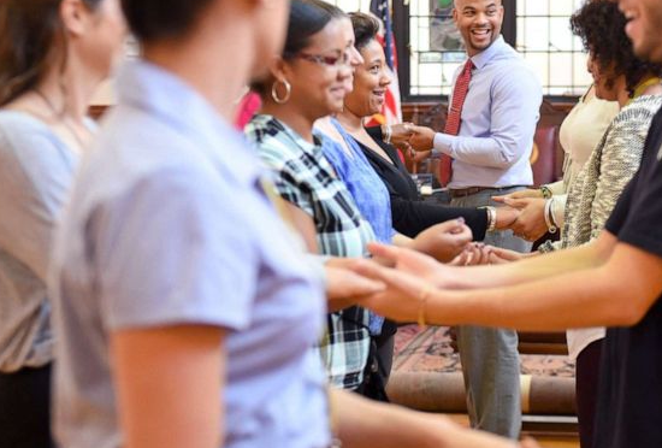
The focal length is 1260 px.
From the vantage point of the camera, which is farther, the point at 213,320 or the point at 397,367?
the point at 397,367

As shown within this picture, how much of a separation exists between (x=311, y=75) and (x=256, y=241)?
172 centimetres

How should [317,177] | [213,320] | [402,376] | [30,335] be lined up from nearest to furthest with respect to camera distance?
[213,320] < [30,335] < [317,177] < [402,376]

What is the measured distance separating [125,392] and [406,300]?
1.15 meters

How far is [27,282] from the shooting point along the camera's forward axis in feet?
6.14

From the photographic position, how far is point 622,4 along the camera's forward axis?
217 centimetres

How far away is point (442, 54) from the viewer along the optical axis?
1055 centimetres

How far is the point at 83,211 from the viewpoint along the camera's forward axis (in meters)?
1.08

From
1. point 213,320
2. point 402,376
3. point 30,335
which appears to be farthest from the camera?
point 402,376

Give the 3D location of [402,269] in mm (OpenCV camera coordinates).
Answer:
(130, 82, 2288)

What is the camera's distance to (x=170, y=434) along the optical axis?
1.02m

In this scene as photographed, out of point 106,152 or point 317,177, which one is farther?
point 317,177

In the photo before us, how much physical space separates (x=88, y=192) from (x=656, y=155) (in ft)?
3.92

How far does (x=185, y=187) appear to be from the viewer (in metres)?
1.04

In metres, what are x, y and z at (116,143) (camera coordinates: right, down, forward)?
(-0.18, -0.07, 1.10)

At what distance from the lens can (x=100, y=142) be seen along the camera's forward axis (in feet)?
3.71

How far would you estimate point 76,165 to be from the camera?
6.19 ft

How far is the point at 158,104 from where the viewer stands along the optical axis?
3.62 ft

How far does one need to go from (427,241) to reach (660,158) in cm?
95

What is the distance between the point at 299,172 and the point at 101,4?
0.74 m

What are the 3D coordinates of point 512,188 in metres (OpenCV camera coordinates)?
(0.79, -0.16, 5.48)

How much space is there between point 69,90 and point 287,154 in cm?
73

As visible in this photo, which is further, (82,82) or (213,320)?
(82,82)
